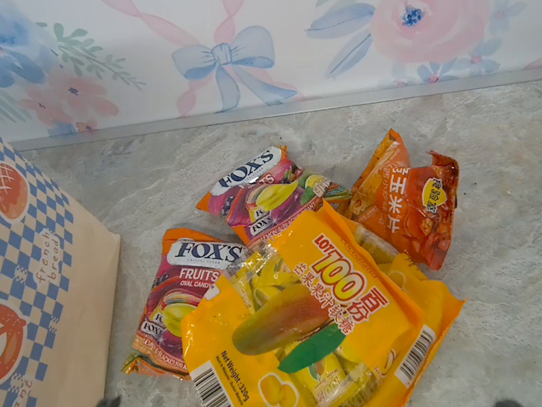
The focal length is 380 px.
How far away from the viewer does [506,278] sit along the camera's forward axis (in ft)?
1.189

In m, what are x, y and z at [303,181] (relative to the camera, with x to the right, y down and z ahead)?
(0.038, -0.022, 0.423)

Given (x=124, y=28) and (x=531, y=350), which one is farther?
(x=124, y=28)

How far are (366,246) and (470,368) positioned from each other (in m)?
0.140

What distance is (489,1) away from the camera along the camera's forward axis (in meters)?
0.442

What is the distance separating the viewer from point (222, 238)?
1.554 ft

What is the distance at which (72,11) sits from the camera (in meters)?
0.501

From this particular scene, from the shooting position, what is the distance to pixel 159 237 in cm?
49.5

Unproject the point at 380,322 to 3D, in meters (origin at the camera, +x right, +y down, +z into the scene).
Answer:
(0.081, 0.082, 0.273)

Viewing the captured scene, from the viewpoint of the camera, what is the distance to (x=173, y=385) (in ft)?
1.301

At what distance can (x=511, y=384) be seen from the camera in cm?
31.8

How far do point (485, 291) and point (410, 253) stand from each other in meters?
0.085

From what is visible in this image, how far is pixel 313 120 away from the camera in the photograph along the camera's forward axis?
532mm

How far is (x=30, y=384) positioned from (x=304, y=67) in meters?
0.448

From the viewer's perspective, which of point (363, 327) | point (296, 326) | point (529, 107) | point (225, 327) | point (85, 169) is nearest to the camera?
point (363, 327)

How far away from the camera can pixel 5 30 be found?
530mm

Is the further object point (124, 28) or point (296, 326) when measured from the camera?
point (124, 28)

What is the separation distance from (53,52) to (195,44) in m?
0.196

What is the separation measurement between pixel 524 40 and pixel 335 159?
0.960 ft

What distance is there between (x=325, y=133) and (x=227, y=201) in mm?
168

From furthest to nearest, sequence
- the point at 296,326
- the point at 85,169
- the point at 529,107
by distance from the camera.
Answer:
the point at 85,169, the point at 529,107, the point at 296,326

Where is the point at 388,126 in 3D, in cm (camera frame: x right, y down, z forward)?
(15.8, -9.5, 49.3)

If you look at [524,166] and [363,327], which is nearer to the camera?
[363,327]
